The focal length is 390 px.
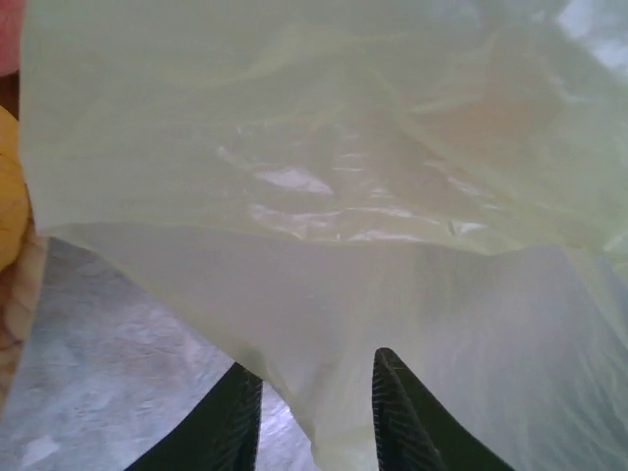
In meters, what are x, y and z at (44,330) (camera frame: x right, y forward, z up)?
(-0.108, 0.153, -0.037)

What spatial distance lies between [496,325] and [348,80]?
0.598ft

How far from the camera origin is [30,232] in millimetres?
122

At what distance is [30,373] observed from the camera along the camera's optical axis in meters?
0.15

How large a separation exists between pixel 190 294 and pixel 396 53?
17.8 cm

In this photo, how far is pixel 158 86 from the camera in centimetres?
17.5

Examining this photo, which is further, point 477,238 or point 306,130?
point 477,238

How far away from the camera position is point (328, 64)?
0.21 meters

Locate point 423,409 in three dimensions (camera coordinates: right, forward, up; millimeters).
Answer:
(20, 68, -31)

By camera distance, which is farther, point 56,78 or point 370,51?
point 370,51

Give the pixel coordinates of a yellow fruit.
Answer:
(7,187)

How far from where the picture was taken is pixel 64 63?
6.11 inches

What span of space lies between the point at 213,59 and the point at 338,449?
0.21m

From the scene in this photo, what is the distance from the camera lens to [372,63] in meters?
0.22

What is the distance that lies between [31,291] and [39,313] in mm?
40

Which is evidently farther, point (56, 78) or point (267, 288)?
point (267, 288)

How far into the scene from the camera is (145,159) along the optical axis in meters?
0.17

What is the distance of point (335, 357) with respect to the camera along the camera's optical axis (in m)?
0.21
